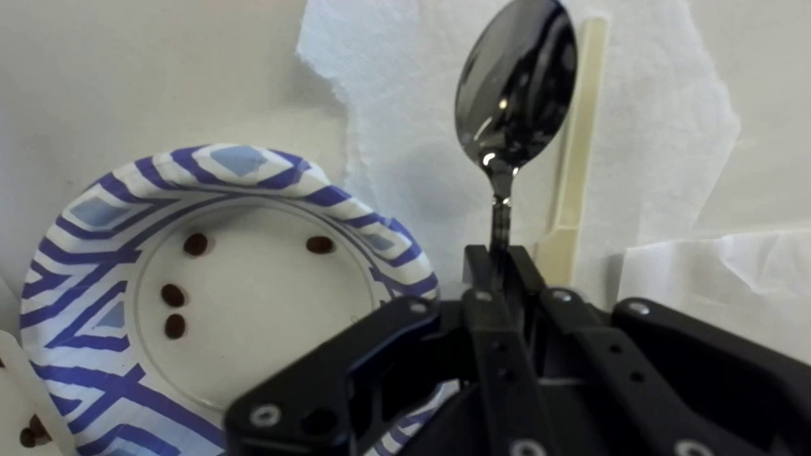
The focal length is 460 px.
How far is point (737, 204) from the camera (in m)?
0.202
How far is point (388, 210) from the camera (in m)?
0.193
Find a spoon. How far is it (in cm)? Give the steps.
Location: (516, 81)
Endpoints: (456, 113), (545, 147)
Span in pixels = sqrt((545 - 456)^2 + (147 - 113)^2) = 95 px
Physical span: about 3.1 cm
Distance from the camera = focal length * physical span / span in pixels = 460 * 3.1 / 95 = 15.0 cm
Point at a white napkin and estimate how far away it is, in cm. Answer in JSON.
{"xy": [730, 279], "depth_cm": 21.3}
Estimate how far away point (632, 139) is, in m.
0.190
